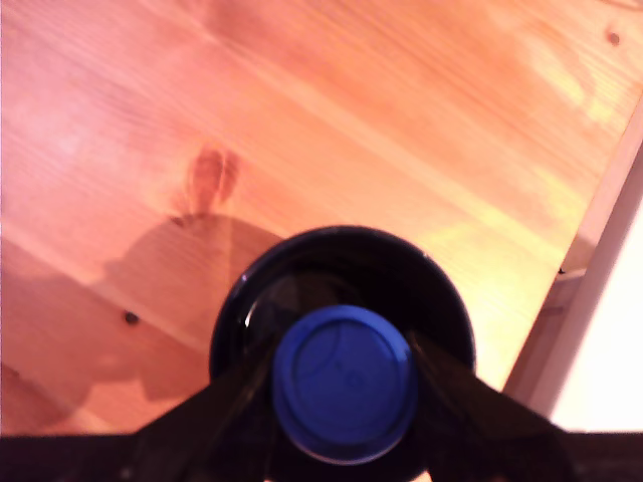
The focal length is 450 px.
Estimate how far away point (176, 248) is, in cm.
22.5
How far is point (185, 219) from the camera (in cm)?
22.8
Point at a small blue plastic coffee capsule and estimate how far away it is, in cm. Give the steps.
Location: (345, 379)
Edges: (272, 385), (416, 385)
Size in the image = 416 - 272 = 144 px
Actual size ≈ 3.3 cm
Distance = focal length × actual size / size in the image = 450 × 3.3 / 144 = 10.3 cm
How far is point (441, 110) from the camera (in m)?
0.259
